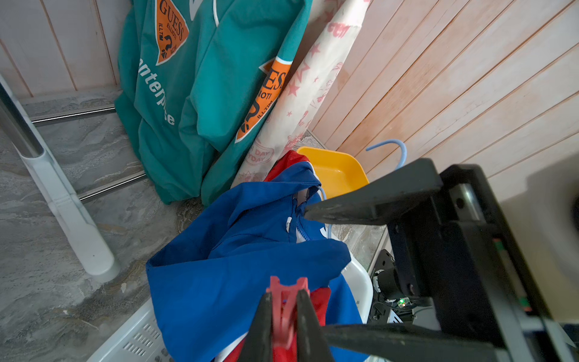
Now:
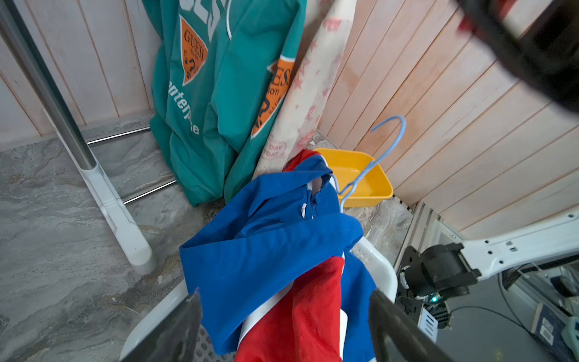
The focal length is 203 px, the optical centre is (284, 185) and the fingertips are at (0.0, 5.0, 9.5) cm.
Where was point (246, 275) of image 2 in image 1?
[222, 304]
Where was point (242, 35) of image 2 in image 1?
[232, 24]
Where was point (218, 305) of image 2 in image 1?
[190, 336]
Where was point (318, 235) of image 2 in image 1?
[306, 263]
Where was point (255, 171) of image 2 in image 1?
[237, 174]
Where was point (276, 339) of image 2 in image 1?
out of view
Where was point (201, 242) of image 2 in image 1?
[172, 258]
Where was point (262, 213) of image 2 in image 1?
[243, 225]
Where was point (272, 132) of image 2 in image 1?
[259, 136]
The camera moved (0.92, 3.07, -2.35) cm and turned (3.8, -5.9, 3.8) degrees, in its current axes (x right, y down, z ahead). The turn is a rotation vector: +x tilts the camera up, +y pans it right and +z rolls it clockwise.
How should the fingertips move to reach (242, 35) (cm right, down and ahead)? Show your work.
Same point in image 1: (232, 24)
Lens distortion: small, but non-square pixels can throw off triangulation
Depth ~ 20.8 cm
Right of the camera ~ -4.3 cm
Down from the camera ~ -14.4 cm
From the fingertips = (right, down, depth) - fingertips = (-4.3, -14.4, 20.8) - (0.0, 5.0, 9.5) = (-4.3, -19.4, 11.3) cm
Between the fingers? no
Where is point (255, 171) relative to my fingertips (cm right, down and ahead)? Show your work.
Same point in image 1: (237, 174)
Lens distortion: small
Without the rotation = (237, 174) rotated by (-3.8, 5.9, -3.8) degrees = (258, 190)
Shift in y = 190 - 171 = 19 px
Pixels from centre = 190 - 185 = 5 px
Depth = (focal length * move down - pixels from centre * move ahead) / shift = (203 * 3.07 - 5 * (-2.35)) / 19 = (623.21 - (-11.75)) / 19 = 634.96 / 19 = 33.4 cm
Right of the camera ~ -4.8 cm
Down from the camera ~ -2.1 cm
From the fingertips = (right, down, depth) - fingertips = (-4.8, -2.1, 33.4) - (0.0, 5.0, 9.5) = (-4.8, -7.1, 23.9) cm
Between the fingers? no
